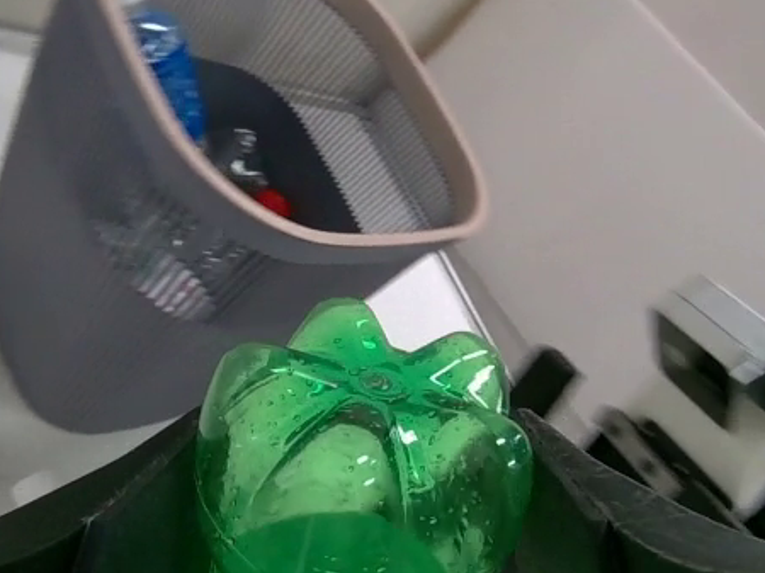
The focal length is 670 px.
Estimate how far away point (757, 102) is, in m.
0.79
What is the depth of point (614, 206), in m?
0.89
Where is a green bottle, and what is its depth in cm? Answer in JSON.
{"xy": [364, 466], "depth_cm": 10.1}
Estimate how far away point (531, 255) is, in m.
0.96
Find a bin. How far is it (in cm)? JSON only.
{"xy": [126, 266], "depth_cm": 34.8}
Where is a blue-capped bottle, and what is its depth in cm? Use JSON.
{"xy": [160, 41], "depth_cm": 36.6}
